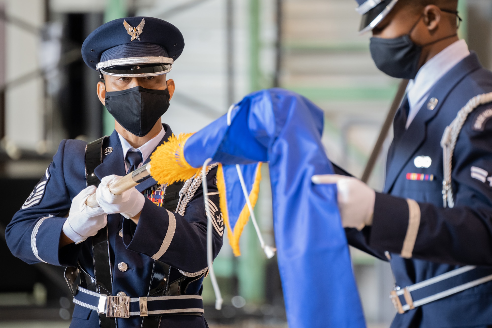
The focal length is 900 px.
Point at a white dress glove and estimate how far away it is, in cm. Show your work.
Pixel: (351, 199)
Edge pixels: (330, 174), (371, 223)
Span in the image = √((371 − 330)² + (223 − 174)²) = 64 px
Real span ≈ 12.9 cm
Depth = focal length × real span ÷ span in the image = 900 × 12.9 ÷ 64 = 181.4 cm
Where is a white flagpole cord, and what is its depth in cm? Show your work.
Pixel: (246, 197)
Edge pixels: (228, 108), (268, 257)
Span in the image = √((268 − 228)² + (257 − 108)²) = 154 px
Real span ≈ 33.0 cm
Depth = focal length × real span ÷ span in the image = 900 × 33.0 ÷ 154 = 192.9 cm
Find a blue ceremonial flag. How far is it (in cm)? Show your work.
Pixel: (292, 199)
Edge pixels: (245, 96), (344, 327)
Span in the image = √((344 − 245)² + (327 − 96)²) = 251 px
Real span ≈ 51.1 cm
Depth = focal length × real span ÷ span in the image = 900 × 51.1 ÷ 251 = 183.2 cm
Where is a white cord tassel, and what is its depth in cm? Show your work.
Pixel: (209, 235)
Edge pixels: (203, 164), (216, 308)
Span in the image = √((216 − 203)² + (308 − 164)²) = 145 px
Real span ≈ 30.6 cm
Depth = focal length × real span ÷ span in the image = 900 × 30.6 ÷ 145 = 189.9 cm
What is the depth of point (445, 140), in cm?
193.6
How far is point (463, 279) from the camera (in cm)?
194.0
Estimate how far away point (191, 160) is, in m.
2.05
